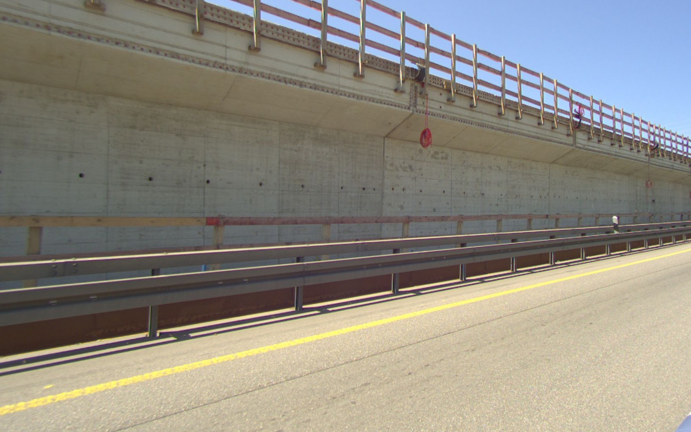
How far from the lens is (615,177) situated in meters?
22.8

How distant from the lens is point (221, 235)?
9209 millimetres

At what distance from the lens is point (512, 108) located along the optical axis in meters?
14.4

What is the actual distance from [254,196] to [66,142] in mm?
3605

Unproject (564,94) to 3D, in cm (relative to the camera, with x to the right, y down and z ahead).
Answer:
(865, -461, 1665)

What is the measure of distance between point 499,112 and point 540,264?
4952mm

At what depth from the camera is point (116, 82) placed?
25.0ft

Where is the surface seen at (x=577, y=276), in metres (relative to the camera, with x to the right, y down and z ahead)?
(4.87, 1.21, 8.97)

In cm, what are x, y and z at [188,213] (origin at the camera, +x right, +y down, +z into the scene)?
(-314, -5, 876)

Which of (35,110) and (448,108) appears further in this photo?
(448,108)

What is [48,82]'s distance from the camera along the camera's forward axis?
7.19 m

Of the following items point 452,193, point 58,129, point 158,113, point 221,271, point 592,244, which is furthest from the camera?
point 452,193

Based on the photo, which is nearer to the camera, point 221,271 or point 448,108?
point 221,271

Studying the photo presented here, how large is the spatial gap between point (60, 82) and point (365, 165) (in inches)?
274

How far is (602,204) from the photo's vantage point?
71.6ft

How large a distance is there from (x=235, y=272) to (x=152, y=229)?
6.30 feet

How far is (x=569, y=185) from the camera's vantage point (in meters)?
19.4

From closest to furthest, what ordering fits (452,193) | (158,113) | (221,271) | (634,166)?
(158,113) < (221,271) < (452,193) < (634,166)

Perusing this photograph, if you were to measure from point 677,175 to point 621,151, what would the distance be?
12.7 metres

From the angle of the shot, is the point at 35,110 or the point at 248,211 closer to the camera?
the point at 35,110

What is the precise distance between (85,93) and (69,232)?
2334mm

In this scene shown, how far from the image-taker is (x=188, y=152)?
8735 millimetres

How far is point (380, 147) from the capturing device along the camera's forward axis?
39.3 feet
